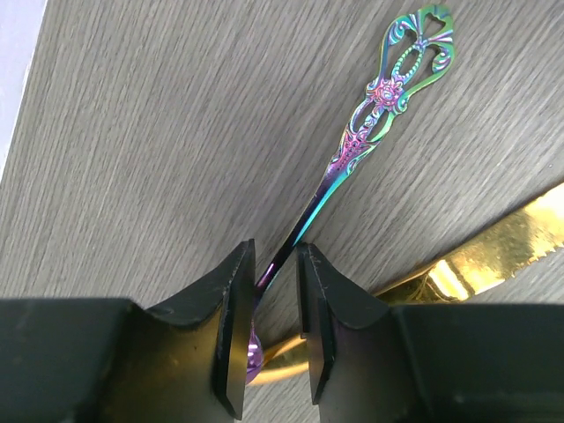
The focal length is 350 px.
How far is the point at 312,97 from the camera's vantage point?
140 millimetres

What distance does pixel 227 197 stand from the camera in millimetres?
161

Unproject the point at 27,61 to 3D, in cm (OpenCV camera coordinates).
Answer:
(-13.1, -7.7, 17.5)

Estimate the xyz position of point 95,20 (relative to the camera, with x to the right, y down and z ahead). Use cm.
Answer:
(-9.1, -9.2, 16.6)

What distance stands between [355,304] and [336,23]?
107 mm

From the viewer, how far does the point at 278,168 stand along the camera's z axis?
0.15m

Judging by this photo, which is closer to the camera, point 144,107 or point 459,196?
point 459,196

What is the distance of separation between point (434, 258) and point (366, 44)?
0.09m

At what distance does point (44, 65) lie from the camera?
17.8 cm

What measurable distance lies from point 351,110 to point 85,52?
0.14 metres

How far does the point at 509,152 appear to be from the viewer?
122mm

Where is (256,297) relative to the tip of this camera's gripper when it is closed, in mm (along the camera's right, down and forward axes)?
(-10, 23, 14)

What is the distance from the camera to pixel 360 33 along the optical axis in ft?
0.43

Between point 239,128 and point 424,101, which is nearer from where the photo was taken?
point 424,101

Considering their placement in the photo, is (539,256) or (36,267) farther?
(36,267)

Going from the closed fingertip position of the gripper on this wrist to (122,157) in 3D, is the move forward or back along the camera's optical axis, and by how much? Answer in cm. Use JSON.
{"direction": "forward", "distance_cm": 2.6}

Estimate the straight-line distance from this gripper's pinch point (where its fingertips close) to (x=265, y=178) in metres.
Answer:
0.03

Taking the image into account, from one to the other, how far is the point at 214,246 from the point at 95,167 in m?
0.08

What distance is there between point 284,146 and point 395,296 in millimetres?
78

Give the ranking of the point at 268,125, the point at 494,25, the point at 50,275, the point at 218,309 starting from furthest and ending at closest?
1. the point at 50,275
2. the point at 268,125
3. the point at 494,25
4. the point at 218,309

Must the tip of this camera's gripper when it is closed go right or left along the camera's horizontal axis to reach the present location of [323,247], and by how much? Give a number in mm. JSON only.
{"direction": "right", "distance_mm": 20}

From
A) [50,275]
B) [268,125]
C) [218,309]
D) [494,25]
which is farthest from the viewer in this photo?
[50,275]

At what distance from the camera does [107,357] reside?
0.04m

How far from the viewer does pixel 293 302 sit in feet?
0.53

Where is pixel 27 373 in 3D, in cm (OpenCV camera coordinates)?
(-2.3, 1.4, 3.0)

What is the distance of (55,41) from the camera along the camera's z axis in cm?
17.3

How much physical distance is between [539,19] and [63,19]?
0.20 metres
